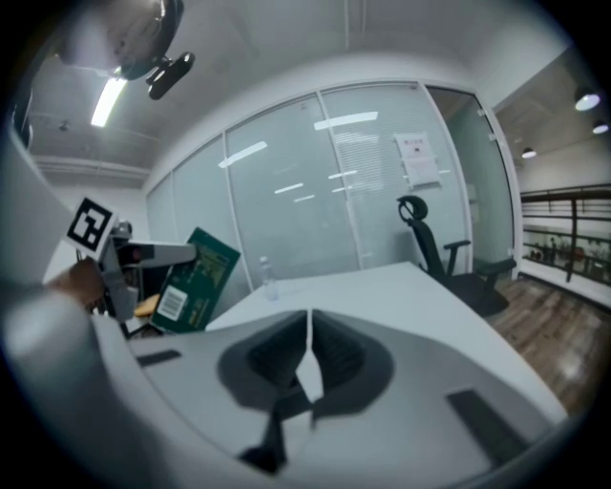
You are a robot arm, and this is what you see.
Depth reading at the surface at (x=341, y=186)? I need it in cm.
109.7 centimetres or so.

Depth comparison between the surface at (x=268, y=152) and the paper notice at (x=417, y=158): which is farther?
the surface at (x=268, y=152)

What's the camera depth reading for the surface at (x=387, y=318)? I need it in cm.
About 39.2 centimetres.

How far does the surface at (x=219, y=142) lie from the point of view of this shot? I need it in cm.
Maybe 130.2 centimetres.

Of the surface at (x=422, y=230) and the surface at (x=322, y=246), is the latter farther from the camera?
yes

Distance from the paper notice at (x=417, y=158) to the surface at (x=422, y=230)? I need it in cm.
Best guess: 79.9 centimetres.

